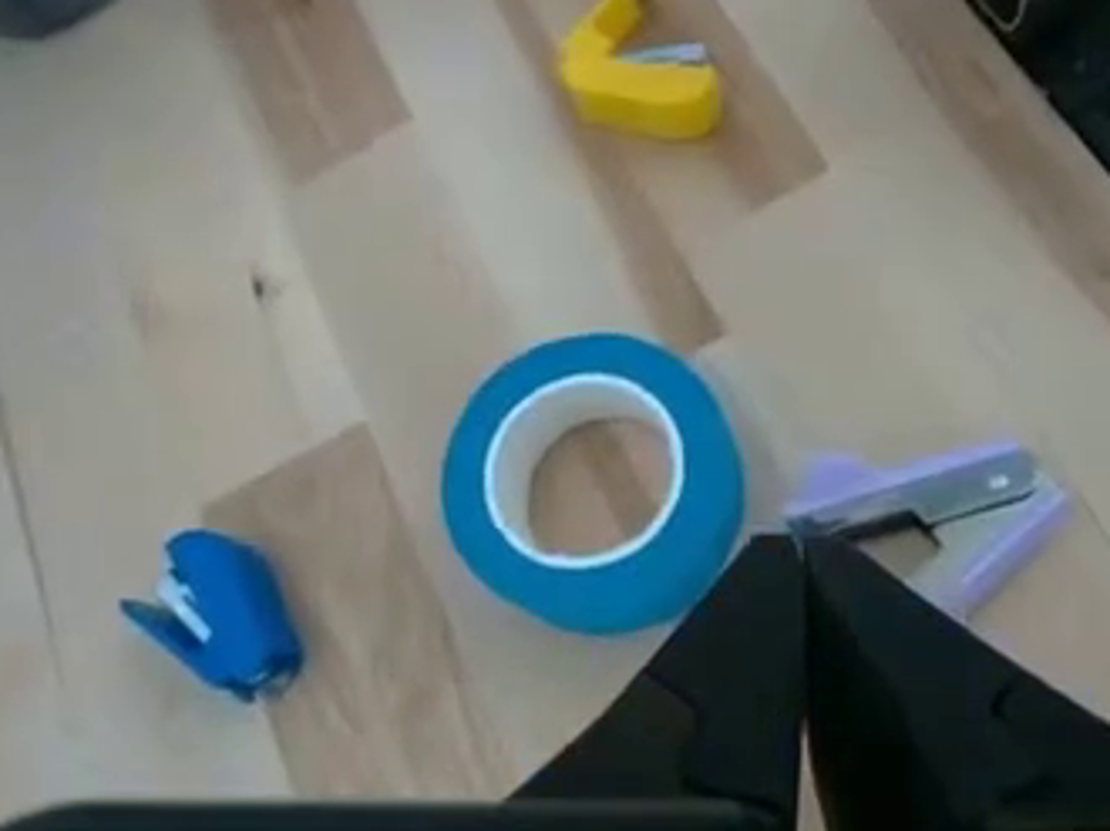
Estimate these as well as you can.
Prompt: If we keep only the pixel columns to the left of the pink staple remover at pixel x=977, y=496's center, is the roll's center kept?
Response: yes

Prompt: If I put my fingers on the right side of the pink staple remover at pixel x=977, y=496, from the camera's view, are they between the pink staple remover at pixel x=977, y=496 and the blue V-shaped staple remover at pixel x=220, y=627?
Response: no

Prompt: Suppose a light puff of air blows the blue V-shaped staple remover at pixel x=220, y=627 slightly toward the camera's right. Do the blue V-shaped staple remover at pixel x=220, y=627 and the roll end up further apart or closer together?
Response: closer together

